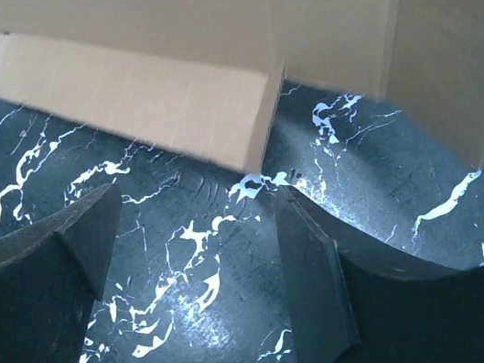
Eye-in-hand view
How far in front of the tool tip does the cardboard seen at (127, 28) sit along the gripper's axis, ignoring sideways offset?
a: 29.4cm
b: 14.8cm
-> b
Could you tell me how far to the left or right the cardboard seen at (127, 28) is from the fingers?
a: right by 4.9cm
b: left by 4.9cm
-> b
